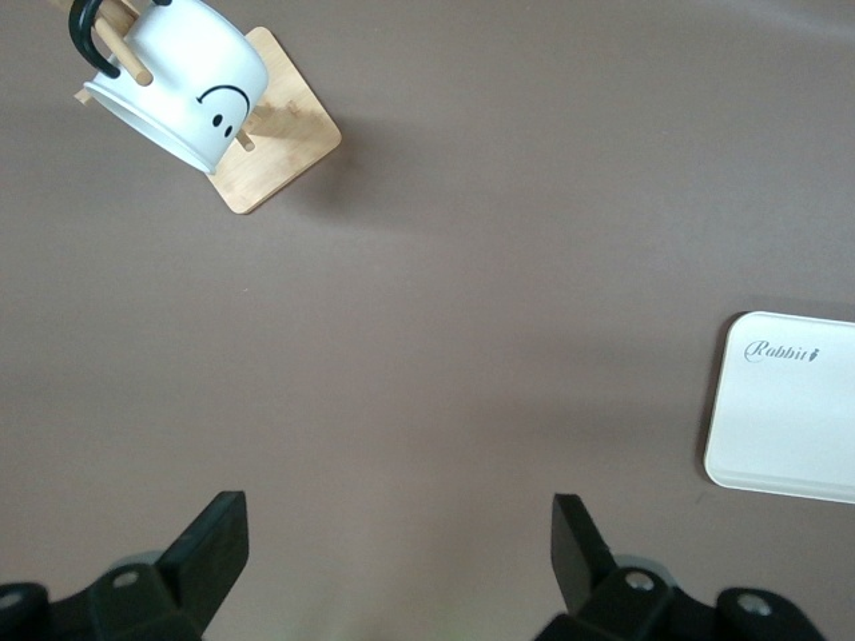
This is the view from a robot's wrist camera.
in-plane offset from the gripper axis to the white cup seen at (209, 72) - left by 13.9 centimetres, up by 21.6 centimetres
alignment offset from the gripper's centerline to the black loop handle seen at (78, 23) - left by 19.8 centimetres, up by 22.8 centimetres
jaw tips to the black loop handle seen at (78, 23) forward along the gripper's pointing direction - 15.9 centimetres
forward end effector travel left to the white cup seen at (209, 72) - 19.9 centimetres
